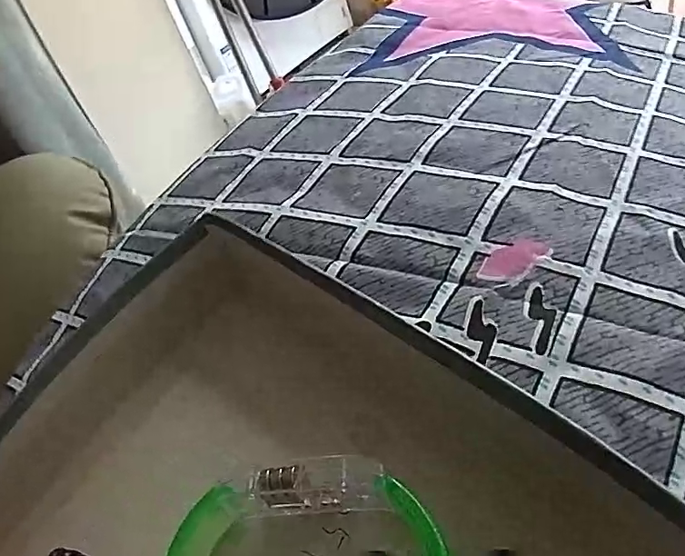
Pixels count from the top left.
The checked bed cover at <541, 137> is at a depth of 23.1 centimetres.
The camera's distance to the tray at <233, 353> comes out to 18.2 centimetres.
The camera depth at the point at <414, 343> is 13.1 centimetres.
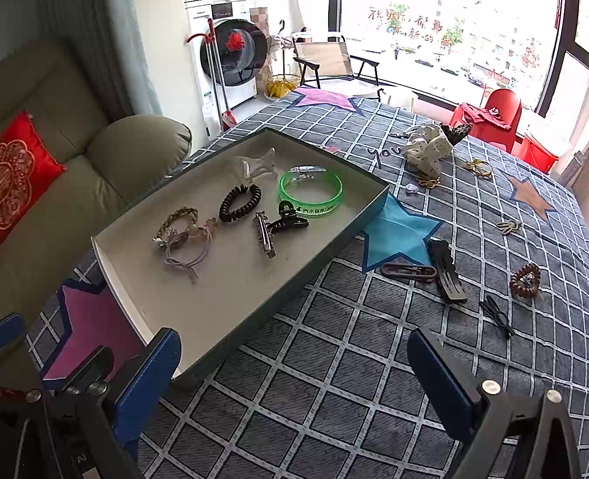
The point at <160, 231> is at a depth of 28.6 centimetres.
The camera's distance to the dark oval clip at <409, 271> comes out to 25.5 centimetres.
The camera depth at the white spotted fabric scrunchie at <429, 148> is 33.8 centimetres.
